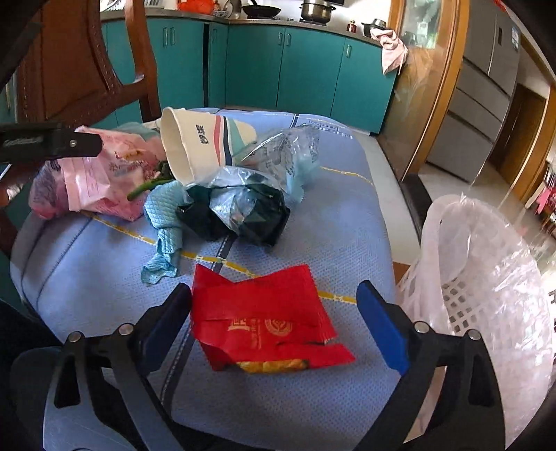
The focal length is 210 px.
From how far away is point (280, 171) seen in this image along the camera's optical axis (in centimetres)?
17.3

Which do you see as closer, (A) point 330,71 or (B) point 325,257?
(B) point 325,257

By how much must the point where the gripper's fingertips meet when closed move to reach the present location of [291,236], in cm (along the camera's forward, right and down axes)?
(3.8, 1.1, -2.8)

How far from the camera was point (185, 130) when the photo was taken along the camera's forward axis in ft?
0.495

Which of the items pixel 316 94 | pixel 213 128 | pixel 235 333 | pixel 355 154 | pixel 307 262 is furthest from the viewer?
pixel 316 94

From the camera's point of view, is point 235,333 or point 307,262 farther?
point 307,262

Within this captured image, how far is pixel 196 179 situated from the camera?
15.3 centimetres

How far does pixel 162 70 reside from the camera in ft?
2.191

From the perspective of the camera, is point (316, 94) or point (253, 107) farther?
point (253, 107)

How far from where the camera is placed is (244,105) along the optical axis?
1496 millimetres

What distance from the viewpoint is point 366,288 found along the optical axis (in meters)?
0.100

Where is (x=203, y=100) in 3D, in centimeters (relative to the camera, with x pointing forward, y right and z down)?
(114.2, -46.2, -79.7)

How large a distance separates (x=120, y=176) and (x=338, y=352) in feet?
0.689

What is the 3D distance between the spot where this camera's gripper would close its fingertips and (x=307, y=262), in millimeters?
32

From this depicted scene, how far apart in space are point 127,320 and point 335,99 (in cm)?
167.0

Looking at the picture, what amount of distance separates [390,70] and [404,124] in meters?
0.451

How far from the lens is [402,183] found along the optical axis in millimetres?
1058

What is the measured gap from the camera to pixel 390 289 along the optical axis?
13.8cm

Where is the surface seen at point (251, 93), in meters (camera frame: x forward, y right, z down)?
(1.408, -0.184, -1.008)

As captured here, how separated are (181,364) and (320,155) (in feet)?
0.867

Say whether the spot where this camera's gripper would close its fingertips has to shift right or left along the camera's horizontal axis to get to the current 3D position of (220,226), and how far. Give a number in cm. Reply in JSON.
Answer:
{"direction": "left", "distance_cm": 4.0}

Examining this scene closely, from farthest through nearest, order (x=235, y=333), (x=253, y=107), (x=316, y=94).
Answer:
(x=253, y=107)
(x=316, y=94)
(x=235, y=333)

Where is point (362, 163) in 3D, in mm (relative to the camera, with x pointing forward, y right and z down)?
(265, 118, -83)

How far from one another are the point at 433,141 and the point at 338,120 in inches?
29.36

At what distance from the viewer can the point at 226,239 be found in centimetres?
15.3

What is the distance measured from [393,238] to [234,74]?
152.7 cm

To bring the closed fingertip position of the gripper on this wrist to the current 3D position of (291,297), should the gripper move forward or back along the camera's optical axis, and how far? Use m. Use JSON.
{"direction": "back", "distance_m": 0.030}
